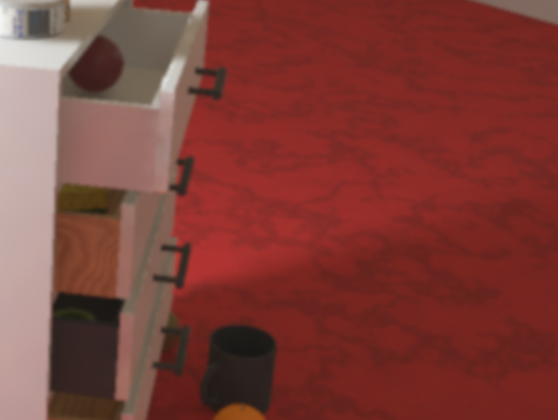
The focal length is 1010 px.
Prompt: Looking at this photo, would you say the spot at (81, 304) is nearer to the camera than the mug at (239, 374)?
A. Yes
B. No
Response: A.

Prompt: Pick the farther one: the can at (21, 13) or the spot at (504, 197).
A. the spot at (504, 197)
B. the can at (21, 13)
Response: A.

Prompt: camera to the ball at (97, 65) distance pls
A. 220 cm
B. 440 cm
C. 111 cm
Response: C.

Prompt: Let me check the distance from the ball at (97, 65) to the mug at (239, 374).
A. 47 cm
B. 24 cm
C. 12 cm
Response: A.

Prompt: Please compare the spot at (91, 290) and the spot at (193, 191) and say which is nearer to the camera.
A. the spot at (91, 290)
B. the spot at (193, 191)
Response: A.

